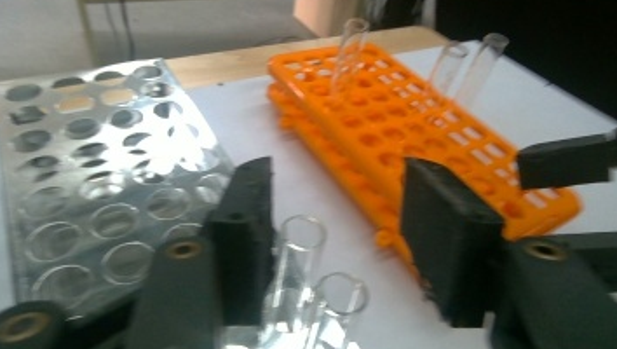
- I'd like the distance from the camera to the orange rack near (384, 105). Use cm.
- 30.5 cm
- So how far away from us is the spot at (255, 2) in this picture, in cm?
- 242.1 cm
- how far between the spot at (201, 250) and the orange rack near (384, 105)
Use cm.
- 25.7 cm
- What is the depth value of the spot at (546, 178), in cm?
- 18.9 cm
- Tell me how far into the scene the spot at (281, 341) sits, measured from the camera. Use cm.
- 13.1 cm
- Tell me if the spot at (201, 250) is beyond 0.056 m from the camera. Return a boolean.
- true
